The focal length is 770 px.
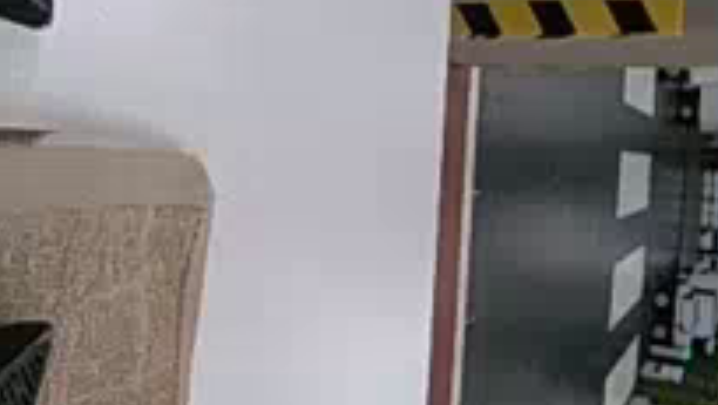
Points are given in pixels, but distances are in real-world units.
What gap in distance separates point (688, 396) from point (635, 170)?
8.736ft

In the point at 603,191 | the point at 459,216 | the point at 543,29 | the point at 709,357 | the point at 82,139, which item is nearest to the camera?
the point at 82,139

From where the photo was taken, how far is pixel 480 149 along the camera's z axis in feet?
10.619

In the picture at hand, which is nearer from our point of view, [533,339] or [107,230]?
[107,230]

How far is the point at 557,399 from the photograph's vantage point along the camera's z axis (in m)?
4.831

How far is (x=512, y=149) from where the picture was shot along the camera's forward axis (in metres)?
3.595

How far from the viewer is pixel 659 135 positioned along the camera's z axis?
829.7 centimetres

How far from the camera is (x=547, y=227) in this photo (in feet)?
14.189

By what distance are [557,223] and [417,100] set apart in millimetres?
4286

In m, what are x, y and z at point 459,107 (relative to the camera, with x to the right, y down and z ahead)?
(0.380, -0.364, 2.908)

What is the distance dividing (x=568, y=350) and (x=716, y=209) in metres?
8.945

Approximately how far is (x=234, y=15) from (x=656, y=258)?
928.2 centimetres

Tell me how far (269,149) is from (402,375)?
18.4 centimetres

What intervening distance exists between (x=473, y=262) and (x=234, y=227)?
304.5 centimetres

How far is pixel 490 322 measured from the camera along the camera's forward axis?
3.558m

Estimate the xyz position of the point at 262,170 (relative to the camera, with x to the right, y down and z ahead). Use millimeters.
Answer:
(-37, -12, 293)

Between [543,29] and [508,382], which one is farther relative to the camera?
[508,382]

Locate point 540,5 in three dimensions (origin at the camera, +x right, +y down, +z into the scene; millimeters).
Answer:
(456, -498, 1917)

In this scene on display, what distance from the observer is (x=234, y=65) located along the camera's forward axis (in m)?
0.270

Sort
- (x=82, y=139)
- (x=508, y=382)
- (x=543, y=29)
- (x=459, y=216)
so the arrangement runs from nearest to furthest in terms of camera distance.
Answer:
(x=82, y=139) < (x=543, y=29) < (x=459, y=216) < (x=508, y=382)

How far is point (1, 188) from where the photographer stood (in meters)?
0.185

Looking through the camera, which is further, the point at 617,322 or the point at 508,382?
the point at 617,322

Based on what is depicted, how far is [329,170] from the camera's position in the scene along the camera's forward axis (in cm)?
33.5
